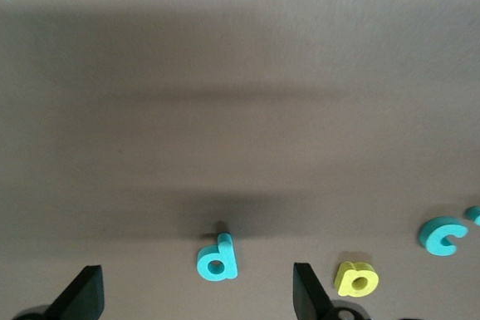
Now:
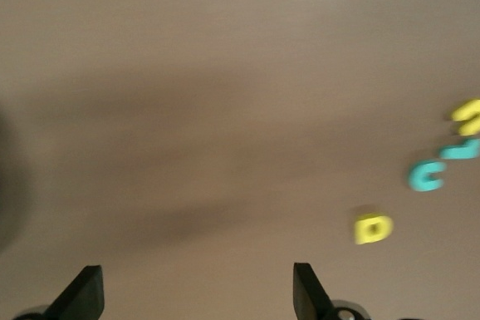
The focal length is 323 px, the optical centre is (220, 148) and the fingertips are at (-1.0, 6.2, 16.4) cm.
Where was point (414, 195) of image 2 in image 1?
[419, 256]
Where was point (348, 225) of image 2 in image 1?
[333, 269]
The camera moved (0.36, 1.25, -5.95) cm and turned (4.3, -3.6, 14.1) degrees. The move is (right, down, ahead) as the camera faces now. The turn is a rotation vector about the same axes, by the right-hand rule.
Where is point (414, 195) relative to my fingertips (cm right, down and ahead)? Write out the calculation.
In image 1: (419, 256)
Lens distortion: small
Without the rotation = (419, 256) rotated by (-4.3, 3.6, -14.1) degrees = (478, 230)
Parallax in x = 478 − 414 = 64 px
Pixels from centre = 478 − 220 = 258 px
Depth = (focal length × move right − pixels from centre × move ahead) ÷ parallax = (323 × 0.36 − 258 × (-5.95)) ÷ 64 = (116.28 − (-1535.1)) ÷ 64 = 1651.38 ÷ 64 = 25.8 cm
Right of the camera ≈ 15.7 cm
Down from the camera ≈ 3.8 cm
From the fingertips = (right, down, depth) − fingertips = (15.7, 3.8, 25.8) − (-1.0, 6.2, 16.4) = (16.7, -2.4, 9.4) cm
Between the fingers? no
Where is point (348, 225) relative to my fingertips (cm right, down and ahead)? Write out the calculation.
In image 1: (333, 269)
Lens distortion: small
Without the rotation = (333, 269) rotated by (-4.3, 3.6, -14.1) degrees = (391, 265)
Parallax in x = 391 − 348 = 43 px
Pixels from centre = 391 − 220 = 171 px
Depth = (focal length × move right − pixels from centre × move ahead) ÷ parallax = (323 × 0.36 − 171 × (-5.95)) ÷ 43 = (116.28 − (-1017.45)) ÷ 43 = 1133.73 ÷ 43 = 26.4 cm
Right of the camera = (x − centre x) × depth ÷ focal length = (348 − 220) × 26.4 ÷ 323 = 10.5 cm
Down from the camera = (y − centre y) × depth ÷ focal length = (225 − 148) × 26.4 ÷ 323 = 6.3 cm
From the fingertips = (right, down, depth) − fingertips = (10.5, 6.3, 26.4) − (-1.0, 6.2, 16.4) = (11.5, 0.1, 10.0) cm
Between the fingers? no
